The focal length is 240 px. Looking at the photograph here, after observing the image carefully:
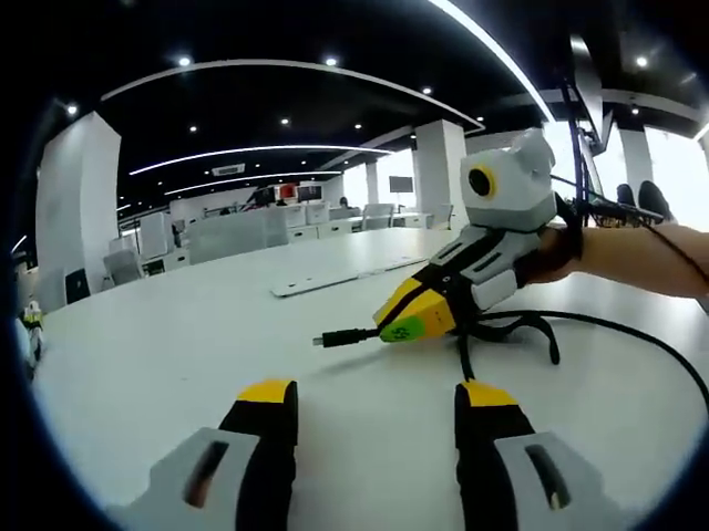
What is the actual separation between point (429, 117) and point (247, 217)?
4.63 meters

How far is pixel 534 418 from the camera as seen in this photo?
3.28 inches

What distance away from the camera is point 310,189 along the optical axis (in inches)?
203.34

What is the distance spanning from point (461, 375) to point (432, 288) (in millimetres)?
69

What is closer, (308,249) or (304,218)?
(308,249)

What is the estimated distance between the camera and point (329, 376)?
0.15 m

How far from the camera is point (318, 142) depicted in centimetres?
497.7

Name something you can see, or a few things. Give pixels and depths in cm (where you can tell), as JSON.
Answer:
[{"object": "white tabletop", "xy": [166, 354]}, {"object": "plug", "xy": [330, 339], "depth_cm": 14.8}, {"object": "charging cable", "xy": [576, 316]}]

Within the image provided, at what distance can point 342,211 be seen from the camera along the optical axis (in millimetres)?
4031

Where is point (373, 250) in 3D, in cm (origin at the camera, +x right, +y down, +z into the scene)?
(0.7, -5.4, 59.5)

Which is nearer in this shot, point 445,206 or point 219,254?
point 219,254

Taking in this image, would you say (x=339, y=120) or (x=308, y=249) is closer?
(x=308, y=249)

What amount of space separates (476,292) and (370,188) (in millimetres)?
6467

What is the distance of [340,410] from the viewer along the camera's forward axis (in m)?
0.12

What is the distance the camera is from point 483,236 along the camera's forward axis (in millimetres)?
186

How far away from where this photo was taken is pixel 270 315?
0.809 ft

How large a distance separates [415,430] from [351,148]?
617.0 centimetres

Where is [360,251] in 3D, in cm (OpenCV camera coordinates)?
(-2.7, -5.1, 59.6)
